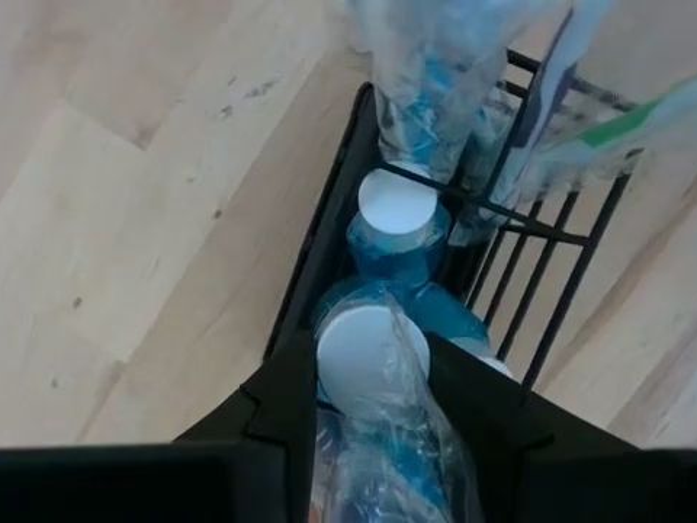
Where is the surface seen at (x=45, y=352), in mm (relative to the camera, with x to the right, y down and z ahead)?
(-152, 46, 227)

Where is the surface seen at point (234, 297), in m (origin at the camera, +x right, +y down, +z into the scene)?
(-0.056, 0.018, 0.229)

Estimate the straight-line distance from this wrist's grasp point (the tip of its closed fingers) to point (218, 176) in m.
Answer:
0.141

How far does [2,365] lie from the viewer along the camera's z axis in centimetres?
22.6

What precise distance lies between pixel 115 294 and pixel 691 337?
0.961 feet

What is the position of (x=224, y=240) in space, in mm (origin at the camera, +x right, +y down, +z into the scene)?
(-60, -10, 224)

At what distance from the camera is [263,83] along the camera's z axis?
21.4 centimetres

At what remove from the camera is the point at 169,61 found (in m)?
0.209

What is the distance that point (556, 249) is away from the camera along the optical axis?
0.775ft

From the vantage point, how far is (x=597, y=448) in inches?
2.29

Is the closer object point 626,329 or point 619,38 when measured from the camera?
point 619,38

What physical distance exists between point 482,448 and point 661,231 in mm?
220

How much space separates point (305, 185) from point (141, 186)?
78 millimetres

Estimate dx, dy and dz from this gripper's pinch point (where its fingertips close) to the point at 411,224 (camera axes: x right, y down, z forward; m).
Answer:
(0.012, -0.030, 0.012)

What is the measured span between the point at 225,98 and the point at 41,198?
0.328 ft

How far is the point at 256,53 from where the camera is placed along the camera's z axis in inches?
8.33

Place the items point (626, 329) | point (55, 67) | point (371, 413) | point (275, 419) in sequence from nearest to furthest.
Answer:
1. point (275, 419)
2. point (371, 413)
3. point (55, 67)
4. point (626, 329)

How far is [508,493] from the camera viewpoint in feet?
0.205

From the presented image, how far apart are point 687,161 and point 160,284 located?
0.861 feet

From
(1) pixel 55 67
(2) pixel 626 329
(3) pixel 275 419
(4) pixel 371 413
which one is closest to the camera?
(3) pixel 275 419

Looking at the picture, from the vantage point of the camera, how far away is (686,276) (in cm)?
24.3

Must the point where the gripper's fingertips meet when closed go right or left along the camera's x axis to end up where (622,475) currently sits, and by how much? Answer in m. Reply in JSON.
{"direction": "right", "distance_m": 0.020}

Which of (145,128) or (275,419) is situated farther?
(145,128)

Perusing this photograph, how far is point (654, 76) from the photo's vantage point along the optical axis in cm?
22.6

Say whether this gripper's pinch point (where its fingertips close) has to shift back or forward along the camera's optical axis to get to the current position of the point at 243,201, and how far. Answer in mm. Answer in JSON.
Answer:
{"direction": "forward", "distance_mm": 112}

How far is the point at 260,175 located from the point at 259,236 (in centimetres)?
2.9

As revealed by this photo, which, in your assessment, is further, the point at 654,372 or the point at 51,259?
the point at 654,372
